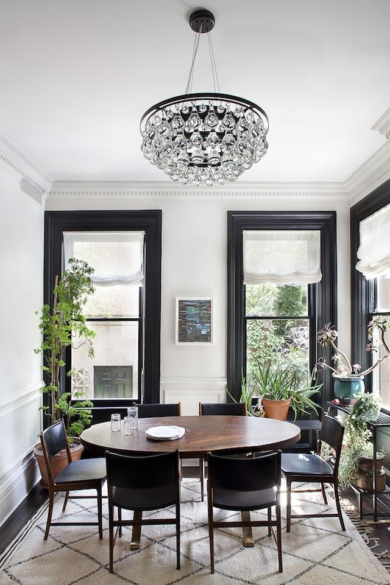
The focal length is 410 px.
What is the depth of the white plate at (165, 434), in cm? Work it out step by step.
Opposite edges: (144, 433), (185, 433)
Real size ~ 28.8 cm
Size in the image = 185 - 144 = 41 px
Distance from the camera = focal length * real size / size in the image = 410 * 28.8 / 41 = 288.0 cm
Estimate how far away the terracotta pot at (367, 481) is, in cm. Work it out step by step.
Opposite edges: (354, 481), (385, 481)
Real size ~ 24.8 cm
Size in the image = 385 - 354 = 31 px
Distance from the camera = focal length * real size / size in the image = 410 * 24.8 / 31 = 328.0 cm
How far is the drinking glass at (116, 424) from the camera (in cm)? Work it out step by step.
Opposite edges: (115, 413), (115, 432)
Real size ~ 13.8 cm
Size in the image = 432 - 413 = 19 px
Distance from the camera = focal length * real size / size in the image = 410 * 13.8 / 19 = 297.8 cm
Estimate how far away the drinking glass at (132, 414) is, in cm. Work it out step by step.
Opposite edges: (133, 403), (133, 429)
Real size ~ 19.7 cm
Size in the image = 429 - 403 = 26 px
Distance from the camera = focal length * real size / size in the image = 410 * 19.7 / 26 = 310.7 cm
